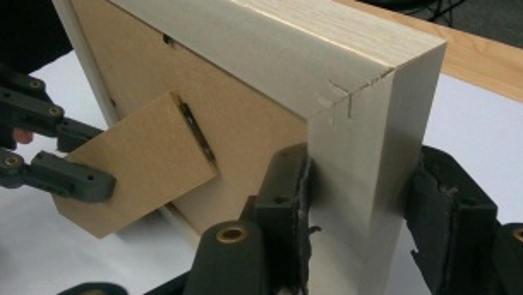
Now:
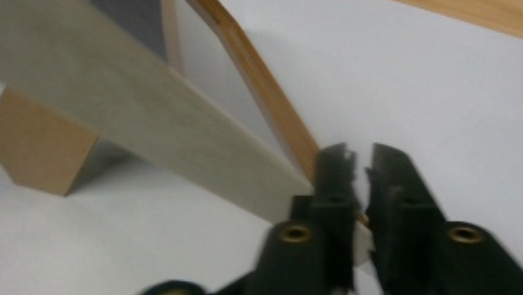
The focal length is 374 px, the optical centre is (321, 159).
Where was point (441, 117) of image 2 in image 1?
hidden
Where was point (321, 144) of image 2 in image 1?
hidden
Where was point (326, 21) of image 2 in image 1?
hidden
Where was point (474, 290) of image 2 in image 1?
on the gripper
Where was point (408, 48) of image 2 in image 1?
hidden
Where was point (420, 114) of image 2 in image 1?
hidden
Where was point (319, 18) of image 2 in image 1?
hidden
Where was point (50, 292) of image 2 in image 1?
out of view
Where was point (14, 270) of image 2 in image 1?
out of view
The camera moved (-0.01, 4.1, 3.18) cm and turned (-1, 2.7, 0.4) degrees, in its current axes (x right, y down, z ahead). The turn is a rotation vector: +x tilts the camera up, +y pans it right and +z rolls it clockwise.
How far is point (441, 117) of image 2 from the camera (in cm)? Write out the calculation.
Match in image 1: hidden, so can't triangulate
Estimated depth ≈ 25.2 cm
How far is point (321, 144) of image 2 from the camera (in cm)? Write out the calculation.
Match in image 1: hidden, so can't triangulate
Estimated depth ≈ 24.9 cm
